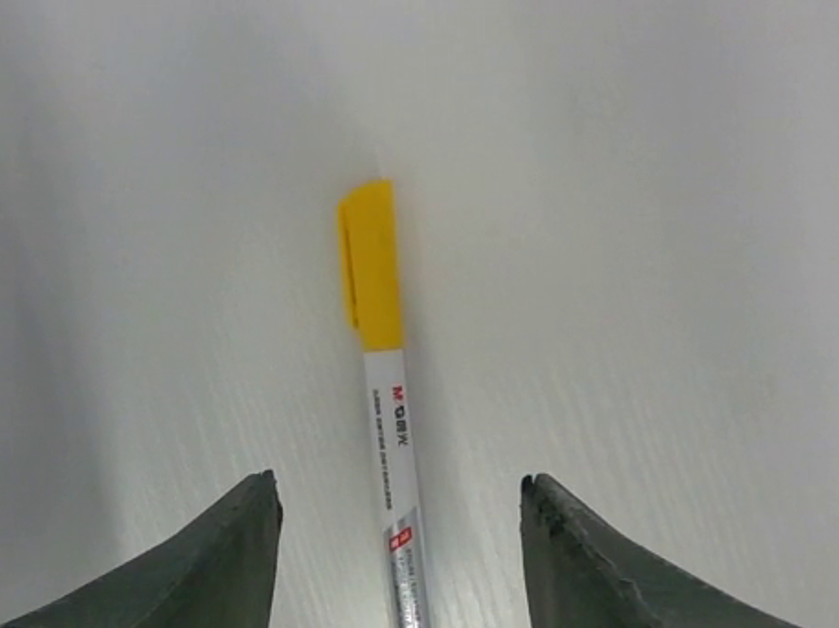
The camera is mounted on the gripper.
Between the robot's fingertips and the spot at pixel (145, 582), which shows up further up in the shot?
the robot's fingertips
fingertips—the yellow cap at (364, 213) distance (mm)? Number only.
80
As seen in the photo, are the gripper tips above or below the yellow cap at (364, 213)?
below
